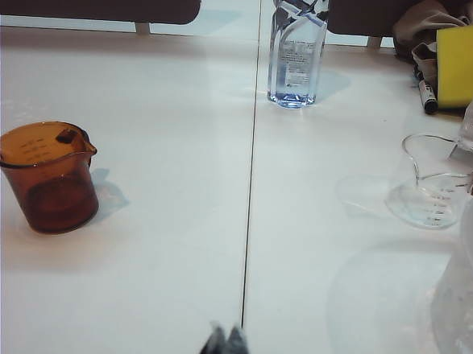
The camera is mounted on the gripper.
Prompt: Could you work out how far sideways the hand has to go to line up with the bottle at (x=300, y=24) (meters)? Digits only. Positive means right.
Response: 0.041

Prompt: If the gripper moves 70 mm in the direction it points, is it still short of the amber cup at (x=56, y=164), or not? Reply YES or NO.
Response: YES

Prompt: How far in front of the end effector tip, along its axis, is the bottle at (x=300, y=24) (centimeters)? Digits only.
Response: 36.3

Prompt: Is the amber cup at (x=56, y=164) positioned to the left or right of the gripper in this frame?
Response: left

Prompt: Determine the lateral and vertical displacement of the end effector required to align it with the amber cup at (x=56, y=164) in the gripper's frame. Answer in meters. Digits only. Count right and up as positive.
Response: -0.127, -0.028

